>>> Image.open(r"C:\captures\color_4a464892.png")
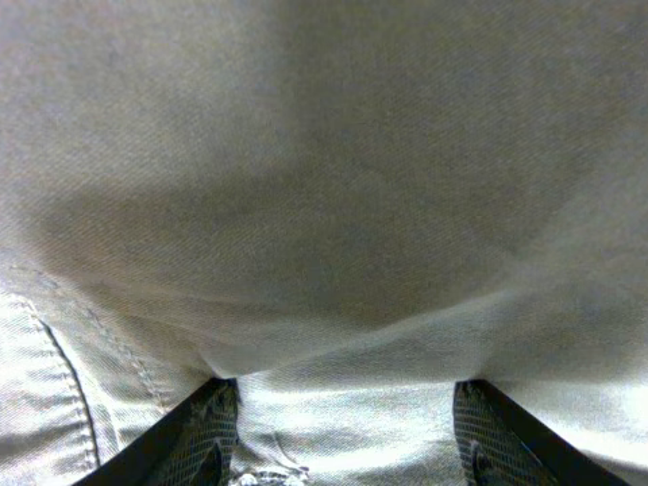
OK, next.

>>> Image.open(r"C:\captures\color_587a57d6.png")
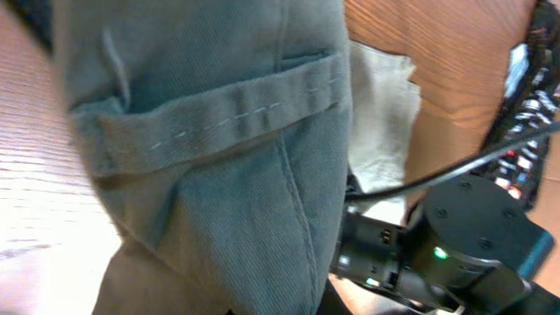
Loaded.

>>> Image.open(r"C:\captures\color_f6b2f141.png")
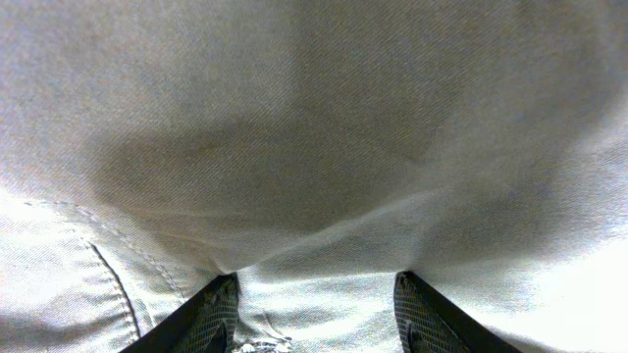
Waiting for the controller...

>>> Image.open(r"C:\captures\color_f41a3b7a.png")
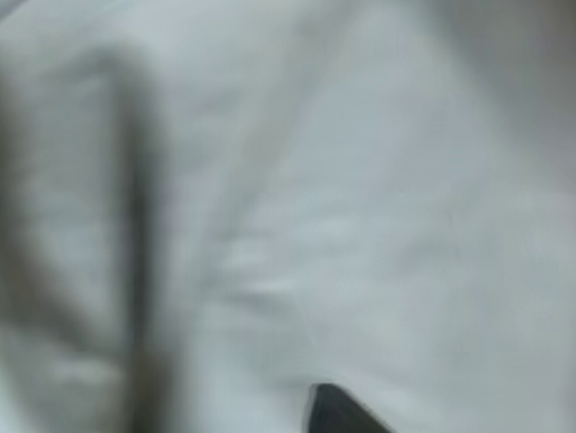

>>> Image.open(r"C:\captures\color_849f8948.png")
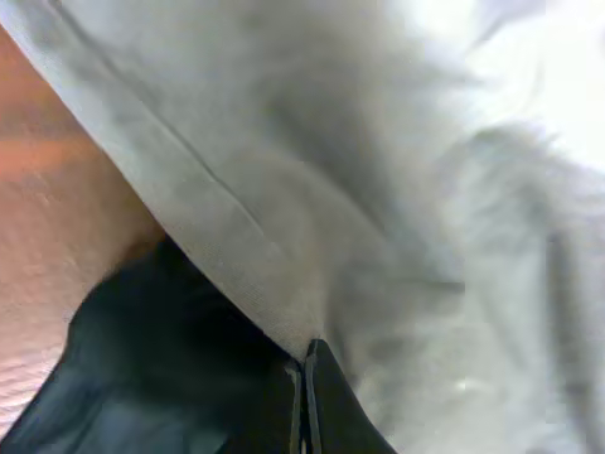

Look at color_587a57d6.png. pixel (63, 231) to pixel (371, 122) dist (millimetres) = 350
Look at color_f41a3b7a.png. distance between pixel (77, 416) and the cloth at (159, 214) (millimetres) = 74
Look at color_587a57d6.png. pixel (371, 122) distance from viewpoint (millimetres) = 398
